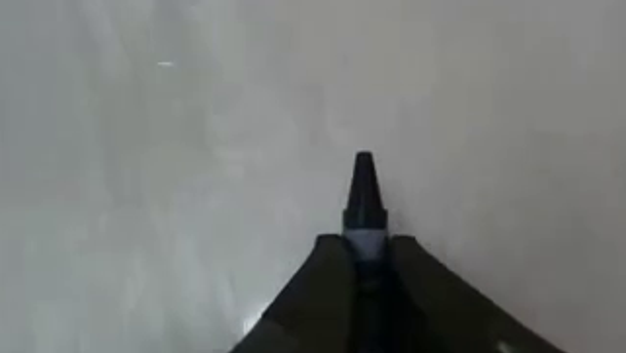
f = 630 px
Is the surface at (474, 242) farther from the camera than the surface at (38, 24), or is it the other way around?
the surface at (38, 24)
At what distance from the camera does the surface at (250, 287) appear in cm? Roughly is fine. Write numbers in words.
thirteen centimetres
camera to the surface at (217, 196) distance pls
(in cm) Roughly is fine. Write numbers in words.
thirteen centimetres
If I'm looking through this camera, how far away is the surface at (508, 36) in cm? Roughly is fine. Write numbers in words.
thirteen centimetres
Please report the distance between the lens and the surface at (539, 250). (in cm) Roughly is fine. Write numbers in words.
eleven centimetres
